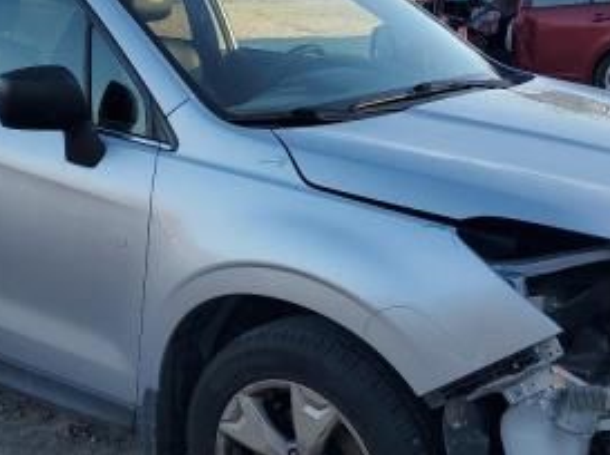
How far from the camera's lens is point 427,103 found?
359 centimetres

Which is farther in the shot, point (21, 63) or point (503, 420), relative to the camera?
point (21, 63)

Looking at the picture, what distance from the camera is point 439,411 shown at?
2806 mm

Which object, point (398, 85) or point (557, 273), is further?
point (398, 85)

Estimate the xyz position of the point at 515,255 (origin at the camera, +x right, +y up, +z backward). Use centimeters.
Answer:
(52, -7, -282)

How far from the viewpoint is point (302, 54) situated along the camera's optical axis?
3.77m

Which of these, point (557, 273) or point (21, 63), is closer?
point (557, 273)

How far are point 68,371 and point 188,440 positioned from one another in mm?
522

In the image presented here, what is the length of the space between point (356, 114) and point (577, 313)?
91cm

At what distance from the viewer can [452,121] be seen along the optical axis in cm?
339

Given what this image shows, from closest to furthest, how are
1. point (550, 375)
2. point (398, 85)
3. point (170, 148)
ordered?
point (550, 375), point (170, 148), point (398, 85)

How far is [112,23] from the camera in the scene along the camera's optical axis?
3.38 metres

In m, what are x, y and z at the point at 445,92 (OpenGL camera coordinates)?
(0.46, 0.45, -3.78)

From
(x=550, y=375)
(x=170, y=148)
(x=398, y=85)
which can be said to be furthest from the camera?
(x=398, y=85)

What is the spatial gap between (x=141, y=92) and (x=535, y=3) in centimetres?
895

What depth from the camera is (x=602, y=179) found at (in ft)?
9.71

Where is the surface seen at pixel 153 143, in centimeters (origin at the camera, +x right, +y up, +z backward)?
(-44, 24, -323)

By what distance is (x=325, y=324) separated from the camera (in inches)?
114

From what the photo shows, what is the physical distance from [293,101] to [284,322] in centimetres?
76

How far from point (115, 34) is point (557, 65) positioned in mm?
8735

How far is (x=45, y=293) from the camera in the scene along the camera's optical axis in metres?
3.48

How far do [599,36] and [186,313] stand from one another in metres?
8.86

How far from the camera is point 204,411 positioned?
124 inches
